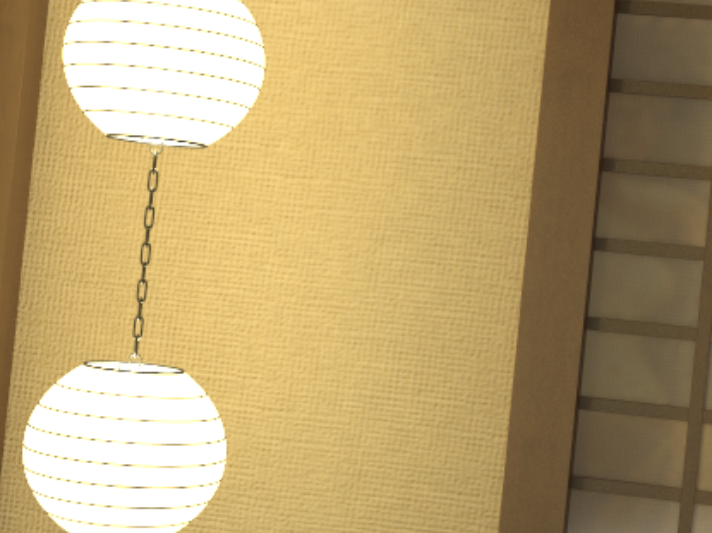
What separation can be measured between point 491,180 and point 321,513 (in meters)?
0.83

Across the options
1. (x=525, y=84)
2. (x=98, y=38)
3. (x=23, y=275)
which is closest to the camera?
(x=98, y=38)

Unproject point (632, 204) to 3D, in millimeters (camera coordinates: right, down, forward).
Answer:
(622, -139, 3396)

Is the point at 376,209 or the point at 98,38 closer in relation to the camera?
the point at 98,38

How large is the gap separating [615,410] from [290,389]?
0.73 metres

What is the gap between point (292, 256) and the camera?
11.2 feet

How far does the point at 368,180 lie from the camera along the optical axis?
339 centimetres

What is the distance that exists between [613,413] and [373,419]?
54 cm

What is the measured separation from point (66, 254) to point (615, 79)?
132 centimetres

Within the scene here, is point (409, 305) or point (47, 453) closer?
point (47, 453)

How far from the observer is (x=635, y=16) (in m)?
3.40

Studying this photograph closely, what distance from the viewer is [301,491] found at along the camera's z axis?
11.2 ft

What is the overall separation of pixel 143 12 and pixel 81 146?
3.17ft

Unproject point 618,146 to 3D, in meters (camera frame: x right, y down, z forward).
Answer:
(0.59, -0.27, 3.41)

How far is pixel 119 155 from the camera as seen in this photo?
3512mm

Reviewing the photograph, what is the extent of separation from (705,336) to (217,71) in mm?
1335

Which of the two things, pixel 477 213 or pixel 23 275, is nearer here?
pixel 477 213

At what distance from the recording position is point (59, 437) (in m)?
2.64

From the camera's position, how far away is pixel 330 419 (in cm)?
340

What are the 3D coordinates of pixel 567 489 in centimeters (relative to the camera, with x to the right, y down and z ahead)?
(45, 48, 324)

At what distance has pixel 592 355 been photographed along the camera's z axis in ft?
11.2

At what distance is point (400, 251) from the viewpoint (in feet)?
11.1

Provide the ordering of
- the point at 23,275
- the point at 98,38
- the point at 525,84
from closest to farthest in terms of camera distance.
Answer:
the point at 98,38
the point at 525,84
the point at 23,275
